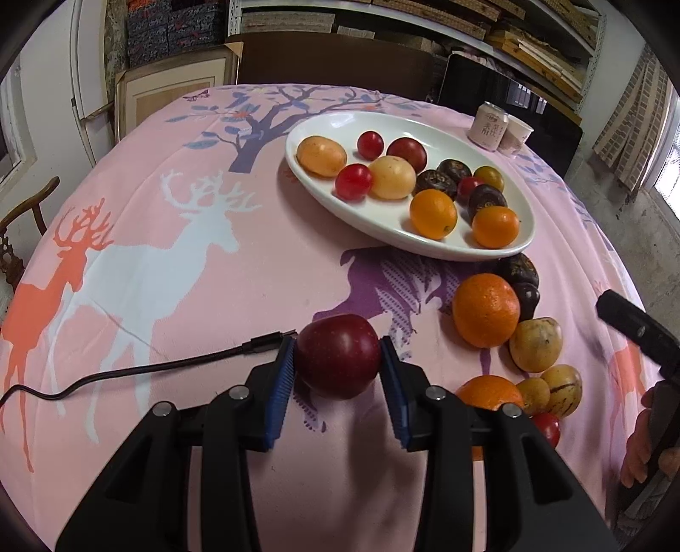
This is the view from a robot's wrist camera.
1. If the camera fired its flash, would the dark red apple catch less of that light than the dark purple fruit @ (519, 269)?
no
2. If this scene were split into depth-ordered layers for compositing, would the layer for the dark purple fruit @ (519, 269) sit below the layer for the dark red apple?
yes
3. Suppose the picture is spun 180°: on which side of the dark red apple does the dark purple fruit @ (519, 269) land, right or left?
left
4. Which is safer from a crop that removes the bottom part of the photo, the dark purple fruit @ (519, 269) or the dark red apple?
the dark purple fruit
5. Would the dark purple fruit @ (519, 269) sit on the right once the photo is rotated through 180 degrees?
no
6. Seen from the camera, does reaching the dark red apple from its left put the hand between the big orange @ (485, 310) and the dark red apple?
no
